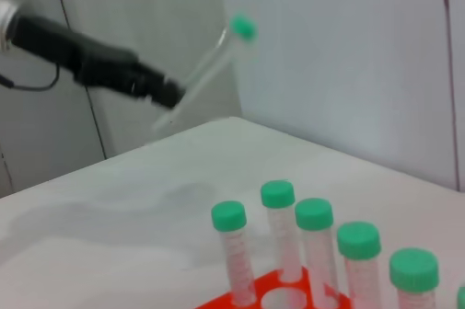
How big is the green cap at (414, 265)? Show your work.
Actual size ≈ 2.0 cm
Edge pixels: (414, 248), (414, 292)
Size in pixels = 292 - 248 = 44 px
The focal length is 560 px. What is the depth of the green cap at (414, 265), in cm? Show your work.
Distance = focal length · actual size / size in pixels = 560 · 2.0 / 44 = 25.5 cm
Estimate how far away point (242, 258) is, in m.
0.31
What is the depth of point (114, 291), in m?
0.50
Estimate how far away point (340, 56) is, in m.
0.63
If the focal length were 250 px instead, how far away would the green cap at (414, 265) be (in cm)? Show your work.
Distance = focal length · actual size / size in pixels = 250 · 2.0 / 44 = 11.4 cm
